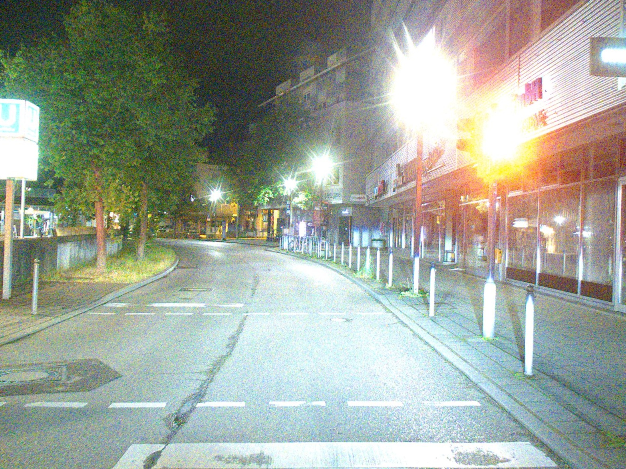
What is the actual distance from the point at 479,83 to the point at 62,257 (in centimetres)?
1321

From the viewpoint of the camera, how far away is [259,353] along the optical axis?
811 centimetres

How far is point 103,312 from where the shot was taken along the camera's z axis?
39.3ft

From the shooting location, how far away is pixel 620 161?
12199 mm

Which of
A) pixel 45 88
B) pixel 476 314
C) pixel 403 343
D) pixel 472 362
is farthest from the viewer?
pixel 45 88

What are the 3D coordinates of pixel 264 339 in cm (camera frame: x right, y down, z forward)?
(-68, 142, 914)

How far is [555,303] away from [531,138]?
10.7 ft

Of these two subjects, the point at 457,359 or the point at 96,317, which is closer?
the point at 457,359

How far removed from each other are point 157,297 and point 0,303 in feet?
10.4

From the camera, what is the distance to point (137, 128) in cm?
1802

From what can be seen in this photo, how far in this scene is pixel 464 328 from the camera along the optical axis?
32.1 feet

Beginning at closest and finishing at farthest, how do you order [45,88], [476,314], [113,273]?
[476,314]
[45,88]
[113,273]

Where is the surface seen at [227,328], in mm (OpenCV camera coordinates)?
(-1329, 1391, 10056)

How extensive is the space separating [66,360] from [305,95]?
5539 centimetres

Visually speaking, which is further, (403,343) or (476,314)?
(476,314)

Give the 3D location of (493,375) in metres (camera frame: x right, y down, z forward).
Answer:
(1.88, 1.41, 6.70)

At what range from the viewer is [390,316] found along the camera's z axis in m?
11.4

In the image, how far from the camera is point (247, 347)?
8.59 meters

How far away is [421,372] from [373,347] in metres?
1.50

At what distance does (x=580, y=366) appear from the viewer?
7.02 meters

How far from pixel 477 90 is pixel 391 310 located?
746 cm

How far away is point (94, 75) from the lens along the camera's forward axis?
16.7 meters

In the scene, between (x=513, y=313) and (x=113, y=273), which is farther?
(x=113, y=273)
